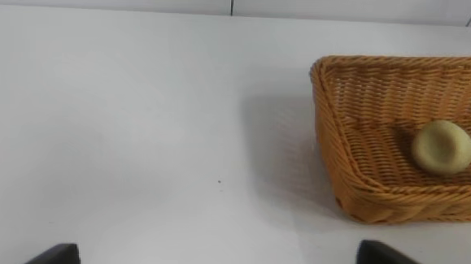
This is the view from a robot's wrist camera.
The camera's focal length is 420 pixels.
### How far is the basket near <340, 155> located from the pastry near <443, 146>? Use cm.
approximately 14.8 centimetres

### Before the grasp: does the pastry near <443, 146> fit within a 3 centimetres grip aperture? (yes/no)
no

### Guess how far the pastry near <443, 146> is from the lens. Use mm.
approximately 447 millimetres

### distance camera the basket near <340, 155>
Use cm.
approximately 37.5 centimetres

